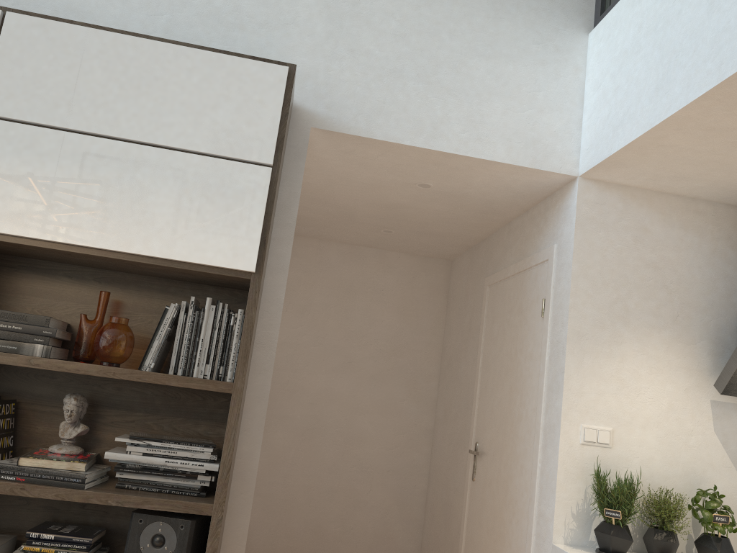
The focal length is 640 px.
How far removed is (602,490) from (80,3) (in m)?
2.86

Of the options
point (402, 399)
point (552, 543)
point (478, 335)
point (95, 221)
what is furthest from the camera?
point (402, 399)

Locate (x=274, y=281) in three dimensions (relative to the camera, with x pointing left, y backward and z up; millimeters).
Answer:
(375, -2550, -22)

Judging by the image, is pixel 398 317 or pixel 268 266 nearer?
pixel 268 266

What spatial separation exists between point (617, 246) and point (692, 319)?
18.0 inches

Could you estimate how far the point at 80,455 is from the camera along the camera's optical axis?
222cm

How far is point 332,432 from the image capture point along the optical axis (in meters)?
4.44

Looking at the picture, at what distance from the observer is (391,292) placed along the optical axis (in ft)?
15.3

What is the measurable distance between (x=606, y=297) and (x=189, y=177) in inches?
70.6

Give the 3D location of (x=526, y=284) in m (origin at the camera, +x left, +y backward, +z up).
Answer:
(-0.80, -3.24, -0.04)

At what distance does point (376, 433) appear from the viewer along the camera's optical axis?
14.7ft

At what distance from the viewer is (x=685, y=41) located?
2170 mm

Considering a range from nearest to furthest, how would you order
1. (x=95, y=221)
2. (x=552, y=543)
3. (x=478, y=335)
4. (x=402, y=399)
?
(x=95, y=221)
(x=552, y=543)
(x=478, y=335)
(x=402, y=399)

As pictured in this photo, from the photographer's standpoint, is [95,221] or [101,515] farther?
[101,515]

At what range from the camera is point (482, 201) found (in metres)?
3.34

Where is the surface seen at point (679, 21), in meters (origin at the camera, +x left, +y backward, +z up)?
(-1.08, -2.22, 0.89)

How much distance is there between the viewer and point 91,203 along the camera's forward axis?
2.15 meters

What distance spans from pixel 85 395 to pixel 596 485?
2.00 metres

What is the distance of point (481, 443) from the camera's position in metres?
3.54

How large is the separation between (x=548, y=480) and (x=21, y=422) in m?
2.07

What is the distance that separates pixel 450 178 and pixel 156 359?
160cm

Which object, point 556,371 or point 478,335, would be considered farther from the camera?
point 478,335

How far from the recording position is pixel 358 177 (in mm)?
3225
